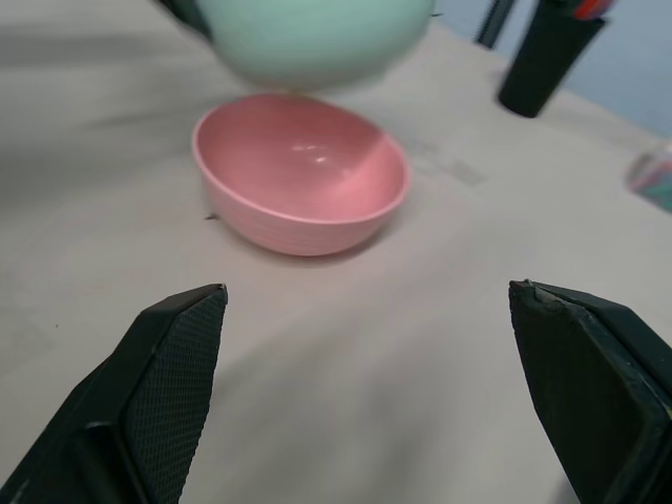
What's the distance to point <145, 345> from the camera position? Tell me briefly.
The range from the camera to point <145, 345> is 7 cm.
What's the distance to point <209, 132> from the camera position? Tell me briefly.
The range from the camera to point <209, 132> is 27 cm.
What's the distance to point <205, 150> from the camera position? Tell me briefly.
The range from the camera to point <205, 150> is 26 cm.
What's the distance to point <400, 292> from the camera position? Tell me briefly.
The range from the camera to point <400, 292> is 27 cm.
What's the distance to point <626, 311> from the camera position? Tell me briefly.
The range from the camera to point <626, 311> is 7 cm.
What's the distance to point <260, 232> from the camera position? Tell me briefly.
The range from the camera to point <260, 232> is 24 cm.
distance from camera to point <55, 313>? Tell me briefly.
Point <55, 313> sits 22 cm from the camera.
